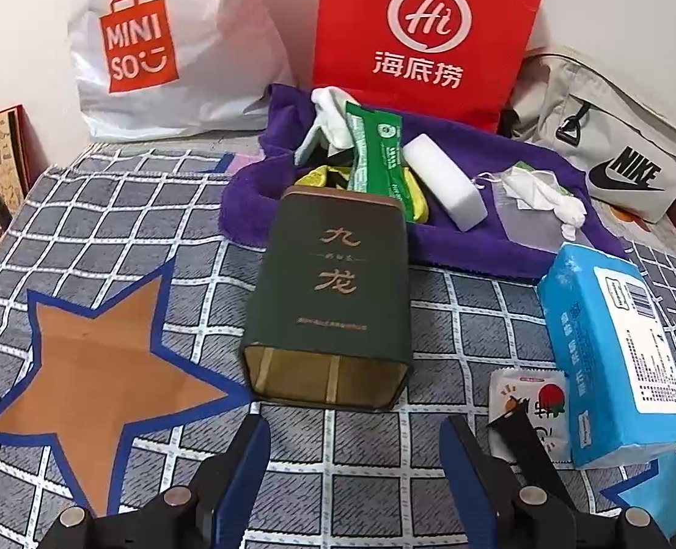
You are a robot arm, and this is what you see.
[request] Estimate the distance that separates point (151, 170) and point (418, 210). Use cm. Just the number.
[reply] 25.6
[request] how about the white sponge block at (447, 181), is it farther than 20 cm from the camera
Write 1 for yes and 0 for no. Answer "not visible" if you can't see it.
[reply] 1
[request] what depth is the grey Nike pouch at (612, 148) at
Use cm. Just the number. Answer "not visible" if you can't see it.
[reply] 36.8
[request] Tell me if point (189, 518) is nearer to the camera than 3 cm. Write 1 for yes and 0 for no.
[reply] 0
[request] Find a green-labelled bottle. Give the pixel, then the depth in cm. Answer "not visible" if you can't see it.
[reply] not visible
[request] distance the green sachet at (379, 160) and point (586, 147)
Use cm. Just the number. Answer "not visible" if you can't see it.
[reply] 29.9
